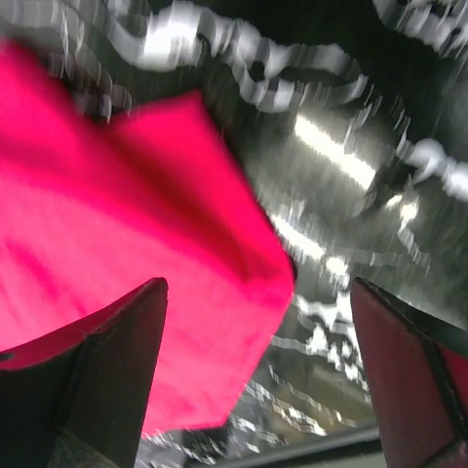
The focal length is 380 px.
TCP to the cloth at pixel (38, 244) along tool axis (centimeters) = 6.5
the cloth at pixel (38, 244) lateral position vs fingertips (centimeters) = left: 13.4
